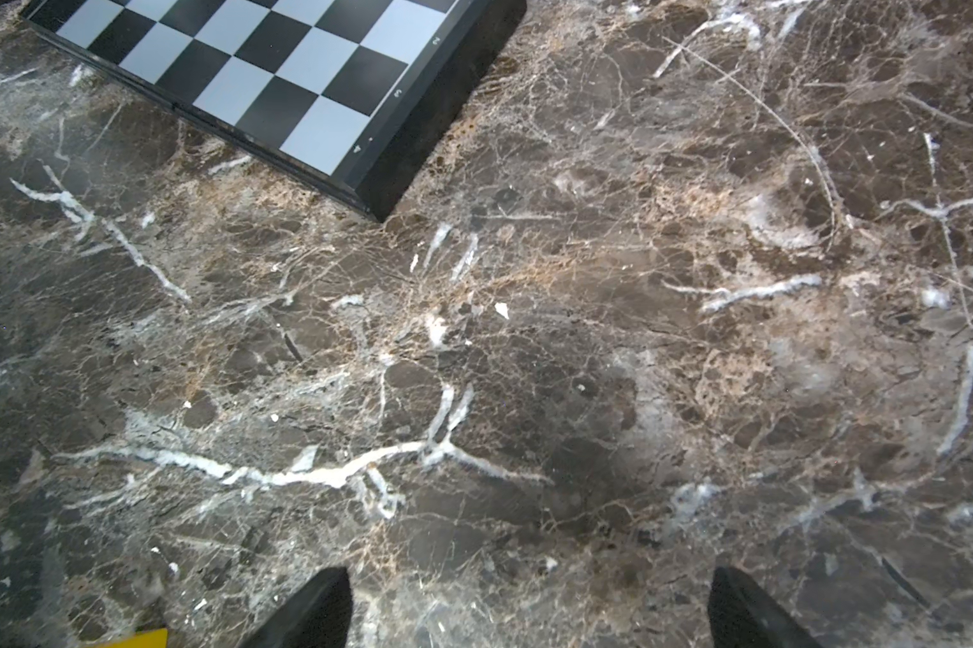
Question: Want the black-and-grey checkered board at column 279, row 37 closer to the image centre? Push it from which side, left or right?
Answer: left

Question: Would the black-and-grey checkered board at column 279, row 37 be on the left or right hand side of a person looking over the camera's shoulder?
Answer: left

